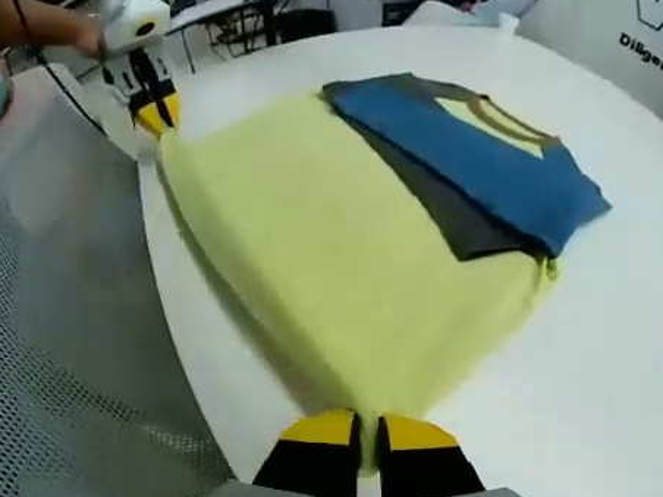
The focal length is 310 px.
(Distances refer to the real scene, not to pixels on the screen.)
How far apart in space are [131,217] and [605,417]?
43.3 cm

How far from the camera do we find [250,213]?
252mm

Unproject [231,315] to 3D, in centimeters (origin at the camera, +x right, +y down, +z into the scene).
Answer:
(-6.8, 4.4, 19.6)

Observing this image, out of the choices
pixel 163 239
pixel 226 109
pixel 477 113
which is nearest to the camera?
pixel 163 239

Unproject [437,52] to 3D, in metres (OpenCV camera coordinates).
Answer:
(0.205, -0.411, 0.520)

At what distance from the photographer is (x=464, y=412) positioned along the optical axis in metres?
0.15

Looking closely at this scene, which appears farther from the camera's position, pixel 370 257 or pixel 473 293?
pixel 370 257

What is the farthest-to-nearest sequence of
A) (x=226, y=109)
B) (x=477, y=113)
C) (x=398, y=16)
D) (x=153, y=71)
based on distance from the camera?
1. (x=398, y=16)
2. (x=226, y=109)
3. (x=477, y=113)
4. (x=153, y=71)

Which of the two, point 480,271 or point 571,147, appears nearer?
point 480,271

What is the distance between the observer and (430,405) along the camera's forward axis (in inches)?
5.92

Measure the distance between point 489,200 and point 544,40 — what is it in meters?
2.63

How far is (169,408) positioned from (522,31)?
2894mm

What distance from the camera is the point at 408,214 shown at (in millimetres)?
237

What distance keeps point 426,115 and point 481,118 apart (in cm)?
7.5

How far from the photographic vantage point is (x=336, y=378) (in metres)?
0.13

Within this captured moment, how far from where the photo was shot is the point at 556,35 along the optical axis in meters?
1.51

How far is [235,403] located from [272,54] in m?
0.63

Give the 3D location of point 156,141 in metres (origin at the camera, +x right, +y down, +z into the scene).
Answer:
(-0.246, -0.151, 0.365)

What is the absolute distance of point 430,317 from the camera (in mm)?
183

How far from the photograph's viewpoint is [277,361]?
0.17m

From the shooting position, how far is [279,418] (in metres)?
0.15

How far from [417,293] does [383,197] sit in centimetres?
9.3

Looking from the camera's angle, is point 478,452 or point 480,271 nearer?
point 478,452
